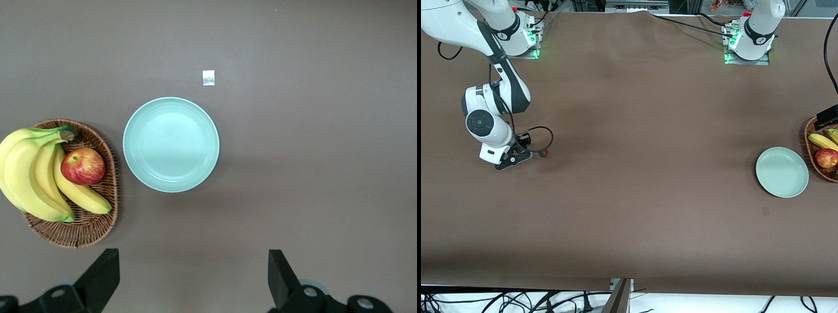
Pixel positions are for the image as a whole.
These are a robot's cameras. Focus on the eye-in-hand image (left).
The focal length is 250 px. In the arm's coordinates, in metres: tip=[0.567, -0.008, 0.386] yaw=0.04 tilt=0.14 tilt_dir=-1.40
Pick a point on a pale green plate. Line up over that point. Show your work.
Pale green plate: at (171, 145)
Where the gripper would land: (202, 149)
Error right in the picture ≈ -0.067 m
Error up in the picture ≈ 0.008 m
Picture right, in the arm's axes = (cos(yaw), sin(yaw)) = (cos(0.04), sin(0.04)) = (0.999, 0.040)
Picture up, in the arm's axes = (-sin(yaw), cos(yaw)) = (-0.040, 0.999)
Move = error right × picture right + error up × picture up = -0.067 × (0.999, 0.040) + 0.008 × (-0.040, 0.999) = (-0.067, 0.005) m
Target = tip + move = (0.567, -0.008) + (-0.067, 0.005) = (0.500, -0.003) m
Distance to move = √((-0.067)² + 0.005²) = 0.067 m
Lined up before moving (within 0.02 m)? 0.067 ≥ 0.02, so no
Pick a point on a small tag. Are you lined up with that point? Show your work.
Small tag: at (208, 77)
Where the gripper would land: (202, 149)
Error right in the picture ≈ 0.016 m
Error up in the picture ≈ 0.145 m
Picture right, in the arm's axes = (cos(yaw), sin(yaw)) = (cos(0.04), sin(0.04)) = (0.999, 0.040)
Picture up, in the arm's axes = (-sin(yaw), cos(yaw)) = (-0.040, 0.999)
Move = error right × picture right + error up × picture up = 0.016 × (0.999, 0.040) + 0.145 × (-0.040, 0.999) = (0.010, 0.145) m
Target = tip + move = (0.567, -0.008) + (0.010, 0.145) = (0.577, 0.137) m
Distance to move = √(0.010² + 0.145²) = 0.145 m
Lined up (within 0.02 m)? 0.145 ≥ 0.02, so no
